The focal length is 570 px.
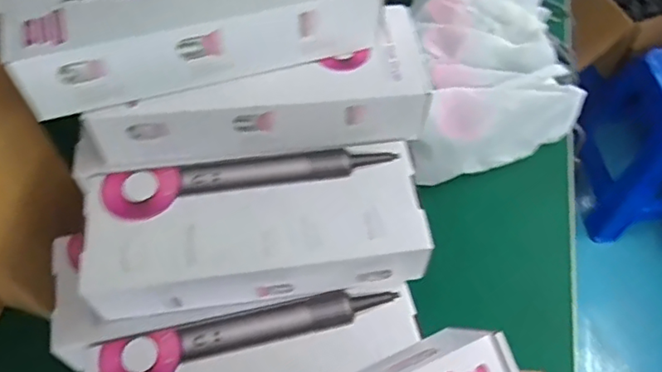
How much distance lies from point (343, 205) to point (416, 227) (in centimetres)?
7.9

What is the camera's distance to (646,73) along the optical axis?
1511mm

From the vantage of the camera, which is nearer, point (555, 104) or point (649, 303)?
point (555, 104)

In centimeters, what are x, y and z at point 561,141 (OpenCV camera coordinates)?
(37.2, -7.2, 92.3)

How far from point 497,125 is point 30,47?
624 millimetres

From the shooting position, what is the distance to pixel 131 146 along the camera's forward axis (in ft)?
1.982

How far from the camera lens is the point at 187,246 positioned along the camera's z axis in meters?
0.587

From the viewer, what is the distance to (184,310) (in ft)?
2.001

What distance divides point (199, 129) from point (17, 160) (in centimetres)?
21.5

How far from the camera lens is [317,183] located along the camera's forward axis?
61.2 cm

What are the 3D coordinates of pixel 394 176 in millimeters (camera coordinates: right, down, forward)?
(70, -10, 627)

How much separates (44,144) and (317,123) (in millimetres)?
324

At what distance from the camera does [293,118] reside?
1.969 feet

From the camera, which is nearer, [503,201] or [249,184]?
[249,184]

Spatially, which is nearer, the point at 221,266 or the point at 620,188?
the point at 221,266

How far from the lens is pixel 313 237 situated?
0.579 m

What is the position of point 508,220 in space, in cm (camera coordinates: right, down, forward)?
(27.6, 5.3, 88.8)

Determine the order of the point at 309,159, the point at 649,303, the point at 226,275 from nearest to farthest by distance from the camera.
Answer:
the point at 226,275, the point at 309,159, the point at 649,303

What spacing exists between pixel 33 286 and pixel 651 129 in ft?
5.098

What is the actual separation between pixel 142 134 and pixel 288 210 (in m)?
0.172

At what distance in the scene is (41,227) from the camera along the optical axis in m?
0.707

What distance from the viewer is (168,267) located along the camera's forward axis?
0.582 metres

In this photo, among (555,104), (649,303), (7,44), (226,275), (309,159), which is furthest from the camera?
(649,303)
